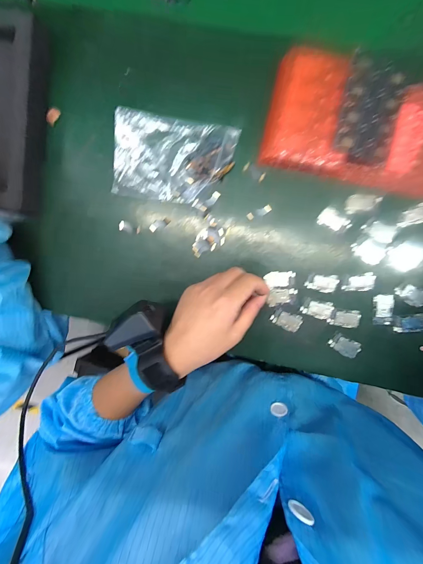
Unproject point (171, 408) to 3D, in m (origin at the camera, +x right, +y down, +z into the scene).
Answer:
(-0.049, 0.156, 0.308)

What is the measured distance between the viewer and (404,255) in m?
0.30

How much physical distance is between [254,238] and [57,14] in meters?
0.36

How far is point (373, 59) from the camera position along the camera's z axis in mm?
255

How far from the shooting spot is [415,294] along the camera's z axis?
30.8 cm

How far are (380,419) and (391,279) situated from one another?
17.8cm

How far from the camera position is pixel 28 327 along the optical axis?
0.32 meters

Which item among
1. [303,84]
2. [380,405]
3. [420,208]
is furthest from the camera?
[380,405]

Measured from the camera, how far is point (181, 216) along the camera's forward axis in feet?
1.07

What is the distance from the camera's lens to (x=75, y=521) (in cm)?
19.5

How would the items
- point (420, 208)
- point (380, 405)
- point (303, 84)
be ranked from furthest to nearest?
point (380, 405) → point (420, 208) → point (303, 84)

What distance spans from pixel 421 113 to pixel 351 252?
6.65 inches

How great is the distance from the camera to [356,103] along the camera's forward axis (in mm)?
260

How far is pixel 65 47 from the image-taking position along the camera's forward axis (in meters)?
0.32

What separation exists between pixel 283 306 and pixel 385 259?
13.5 centimetres

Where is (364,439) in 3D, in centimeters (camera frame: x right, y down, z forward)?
(16.9, 17.5, 27.5)

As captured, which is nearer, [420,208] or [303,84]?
[303,84]

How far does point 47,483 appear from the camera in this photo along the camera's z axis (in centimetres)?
23.7

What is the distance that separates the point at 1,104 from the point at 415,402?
98.1 centimetres

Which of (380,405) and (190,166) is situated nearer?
(190,166)

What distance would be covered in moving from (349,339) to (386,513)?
172 millimetres

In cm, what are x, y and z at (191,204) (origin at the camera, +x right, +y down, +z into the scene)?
(-2.6, -10.0, 32.0)
